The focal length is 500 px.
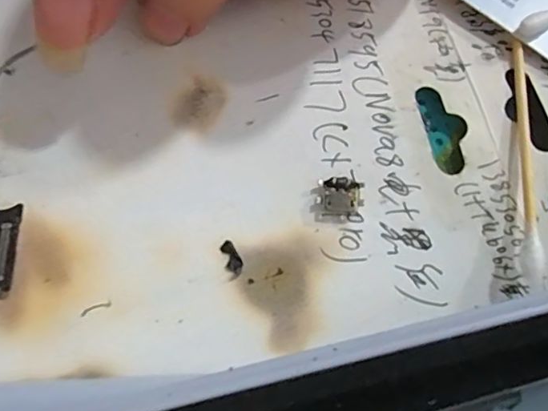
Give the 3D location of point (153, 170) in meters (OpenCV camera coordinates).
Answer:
(-0.025, -0.008, 0.112)

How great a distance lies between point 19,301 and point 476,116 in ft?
0.337

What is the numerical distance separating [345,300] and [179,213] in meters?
0.039

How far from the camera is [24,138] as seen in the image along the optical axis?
11.5cm

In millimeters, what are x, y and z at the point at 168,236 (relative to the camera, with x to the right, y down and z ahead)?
(-21, 6, 109)

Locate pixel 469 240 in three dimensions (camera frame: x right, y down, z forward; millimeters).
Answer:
(43, 8, 105)

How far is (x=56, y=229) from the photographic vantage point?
4.32 inches

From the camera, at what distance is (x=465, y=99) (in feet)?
0.363

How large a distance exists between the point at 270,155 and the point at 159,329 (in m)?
0.042

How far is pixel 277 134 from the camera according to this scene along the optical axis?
112 millimetres

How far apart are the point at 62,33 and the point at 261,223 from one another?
0.052 m

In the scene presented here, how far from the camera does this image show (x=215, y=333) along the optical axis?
0.342 feet

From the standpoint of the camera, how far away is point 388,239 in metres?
0.106

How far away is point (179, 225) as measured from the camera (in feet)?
0.359

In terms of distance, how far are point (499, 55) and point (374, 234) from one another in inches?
2.16

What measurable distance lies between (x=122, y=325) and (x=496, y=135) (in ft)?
0.291

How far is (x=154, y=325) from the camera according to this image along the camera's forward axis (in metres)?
0.105

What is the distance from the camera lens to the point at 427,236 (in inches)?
4.14
